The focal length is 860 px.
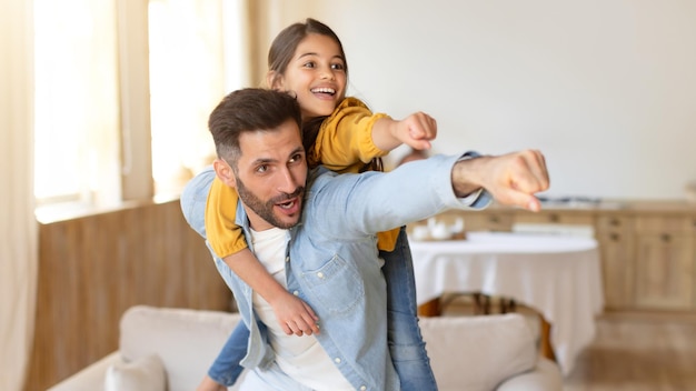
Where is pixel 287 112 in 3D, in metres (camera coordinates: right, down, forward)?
(-0.11, -0.14, 1.49)

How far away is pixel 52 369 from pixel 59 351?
0.10m

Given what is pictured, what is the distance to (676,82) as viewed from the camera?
22.3 ft

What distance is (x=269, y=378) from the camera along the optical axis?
1.79 metres

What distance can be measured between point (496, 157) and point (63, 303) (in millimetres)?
3387

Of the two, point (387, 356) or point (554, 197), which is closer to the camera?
point (387, 356)

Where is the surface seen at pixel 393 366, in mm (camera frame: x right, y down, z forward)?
(92, 348, 1744)

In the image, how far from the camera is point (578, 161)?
6938 millimetres

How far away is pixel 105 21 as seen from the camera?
15.1ft

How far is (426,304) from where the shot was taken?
4.73m

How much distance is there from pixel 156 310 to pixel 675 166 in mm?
5033

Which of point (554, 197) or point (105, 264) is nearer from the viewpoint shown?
point (105, 264)

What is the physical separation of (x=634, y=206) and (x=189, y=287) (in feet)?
11.2

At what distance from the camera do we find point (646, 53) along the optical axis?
22.4 feet

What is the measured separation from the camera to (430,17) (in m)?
7.15

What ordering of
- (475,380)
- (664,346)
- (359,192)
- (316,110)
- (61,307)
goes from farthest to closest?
(664,346) → (61,307) → (475,380) → (316,110) → (359,192)

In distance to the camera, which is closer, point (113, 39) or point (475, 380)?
point (475, 380)

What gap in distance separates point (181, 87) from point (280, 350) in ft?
13.9

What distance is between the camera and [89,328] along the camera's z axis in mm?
4266

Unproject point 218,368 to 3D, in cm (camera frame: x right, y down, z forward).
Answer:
(-33, 44, 219)

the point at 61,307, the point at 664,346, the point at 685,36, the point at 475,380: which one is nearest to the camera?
the point at 475,380

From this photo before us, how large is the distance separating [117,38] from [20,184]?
1.42 metres

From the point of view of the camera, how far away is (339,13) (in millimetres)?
7312
